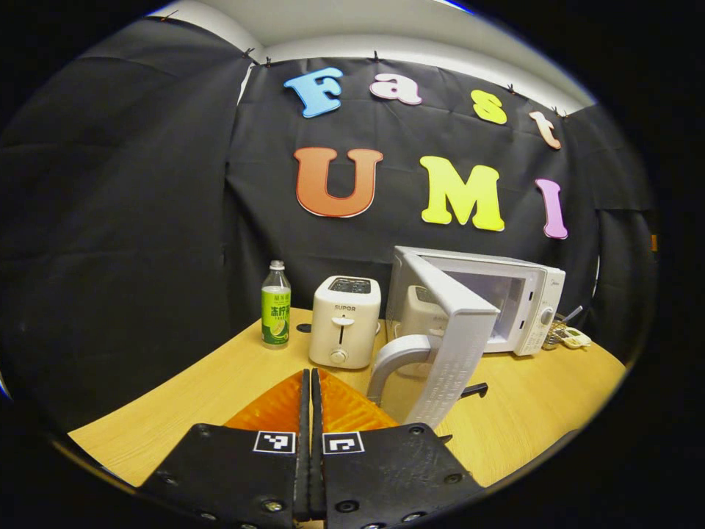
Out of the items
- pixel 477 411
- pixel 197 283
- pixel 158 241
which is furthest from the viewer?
pixel 197 283

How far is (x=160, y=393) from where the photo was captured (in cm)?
21.0

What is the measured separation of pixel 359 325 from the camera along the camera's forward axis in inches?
15.21

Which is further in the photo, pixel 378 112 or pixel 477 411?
pixel 378 112

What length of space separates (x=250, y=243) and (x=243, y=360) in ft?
1.857

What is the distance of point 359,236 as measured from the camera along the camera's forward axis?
80.0cm

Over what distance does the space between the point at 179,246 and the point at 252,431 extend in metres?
0.765

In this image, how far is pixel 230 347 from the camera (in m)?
0.407

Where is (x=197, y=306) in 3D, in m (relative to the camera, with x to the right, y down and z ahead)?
(-0.540, 0.172, 0.687)

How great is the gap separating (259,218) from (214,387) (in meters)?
0.683

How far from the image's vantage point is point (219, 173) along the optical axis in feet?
2.373

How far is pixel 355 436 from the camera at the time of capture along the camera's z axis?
65mm

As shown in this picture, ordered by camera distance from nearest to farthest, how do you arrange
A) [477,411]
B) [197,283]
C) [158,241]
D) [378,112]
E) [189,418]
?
1. [189,418]
2. [477,411]
3. [158,241]
4. [197,283]
5. [378,112]

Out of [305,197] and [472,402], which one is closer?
[472,402]

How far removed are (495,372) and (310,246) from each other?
2.306 feet

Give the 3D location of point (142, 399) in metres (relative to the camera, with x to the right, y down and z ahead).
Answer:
(-0.294, 0.229, 0.179)

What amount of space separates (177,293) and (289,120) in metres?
0.868

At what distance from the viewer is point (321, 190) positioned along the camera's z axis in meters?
0.795

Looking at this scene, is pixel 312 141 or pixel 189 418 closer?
pixel 189 418

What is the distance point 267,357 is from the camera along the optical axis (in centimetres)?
40.4

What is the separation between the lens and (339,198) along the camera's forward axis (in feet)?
2.611

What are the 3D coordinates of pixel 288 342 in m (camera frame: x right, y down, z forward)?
(-0.133, 0.191, 0.462)

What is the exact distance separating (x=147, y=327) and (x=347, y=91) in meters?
1.273
